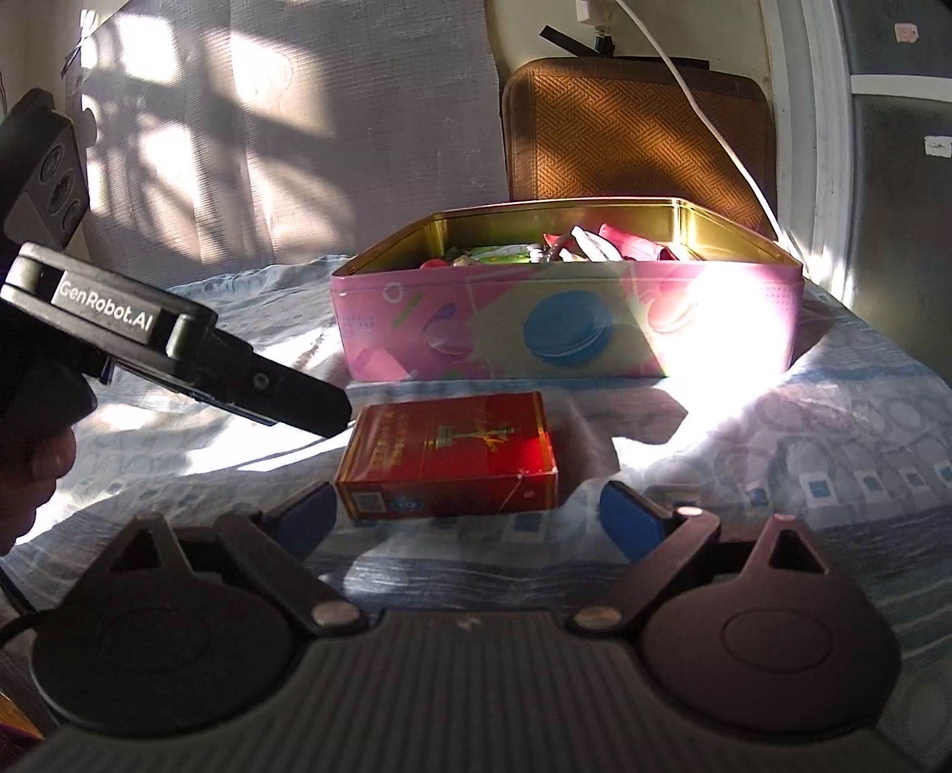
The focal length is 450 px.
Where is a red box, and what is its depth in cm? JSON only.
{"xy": [447, 467], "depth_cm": 17.2}
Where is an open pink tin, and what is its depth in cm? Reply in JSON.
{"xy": [566, 333], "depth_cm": 24.5}
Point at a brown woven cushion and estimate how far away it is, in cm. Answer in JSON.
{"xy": [637, 131], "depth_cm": 44.5}
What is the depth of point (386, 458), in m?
0.18
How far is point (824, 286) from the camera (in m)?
0.41
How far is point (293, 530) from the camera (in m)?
0.10
